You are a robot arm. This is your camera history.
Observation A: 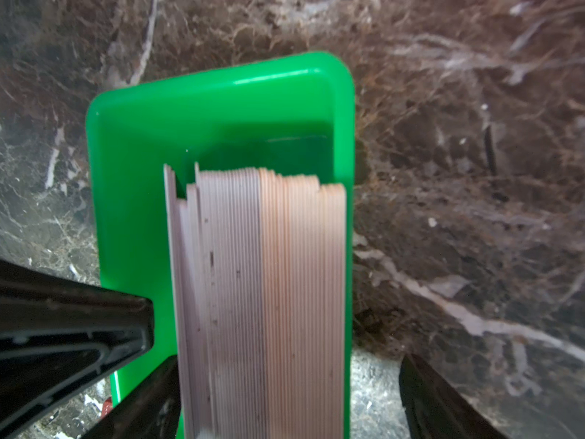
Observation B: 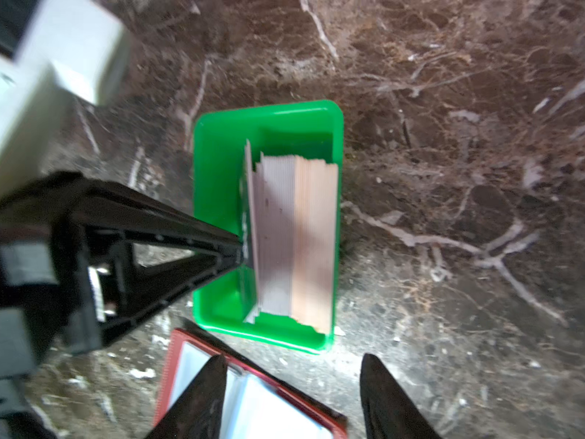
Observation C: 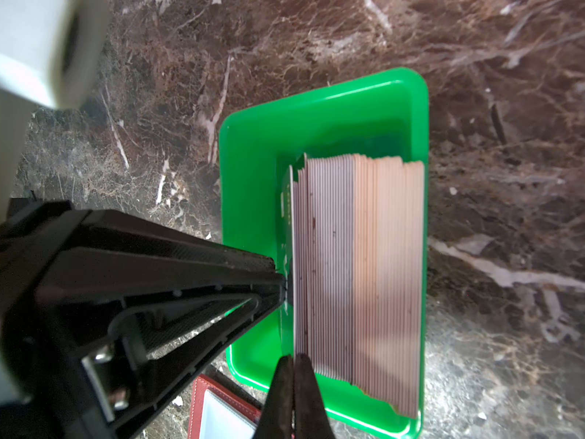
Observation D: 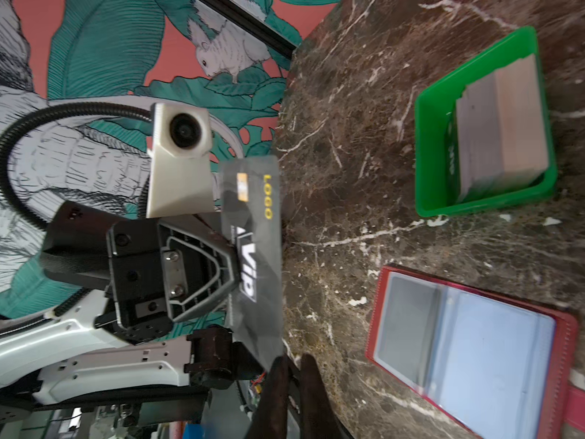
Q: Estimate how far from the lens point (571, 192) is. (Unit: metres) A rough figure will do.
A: Close to 0.18 meters.
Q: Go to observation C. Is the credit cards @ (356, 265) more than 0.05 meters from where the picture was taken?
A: Yes.
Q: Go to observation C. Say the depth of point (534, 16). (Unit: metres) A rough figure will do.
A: 0.10 meters, roughly.
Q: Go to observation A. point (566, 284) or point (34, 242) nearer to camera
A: Point (566, 284) is closest.
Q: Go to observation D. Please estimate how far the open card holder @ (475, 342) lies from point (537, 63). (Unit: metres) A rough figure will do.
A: They're about 0.20 meters apart.
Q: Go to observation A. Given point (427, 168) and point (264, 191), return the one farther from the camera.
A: Probably point (427, 168).
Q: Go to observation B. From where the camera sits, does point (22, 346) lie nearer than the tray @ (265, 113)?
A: Yes.
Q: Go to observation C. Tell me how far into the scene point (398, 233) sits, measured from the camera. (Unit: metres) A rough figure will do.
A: Estimated at 0.09 meters.
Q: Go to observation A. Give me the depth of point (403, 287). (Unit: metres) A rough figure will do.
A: Depth: 0.10 meters.
